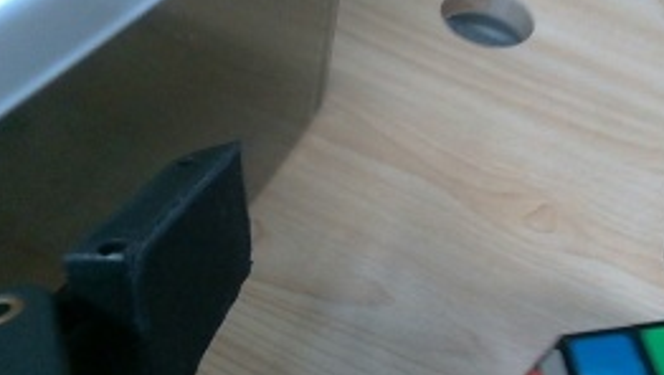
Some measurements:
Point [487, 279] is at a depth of 0.192 metres.
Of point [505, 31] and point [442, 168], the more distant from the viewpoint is point [505, 31].
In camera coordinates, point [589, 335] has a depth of 0.123 metres.
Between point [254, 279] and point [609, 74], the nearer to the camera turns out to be point [254, 279].
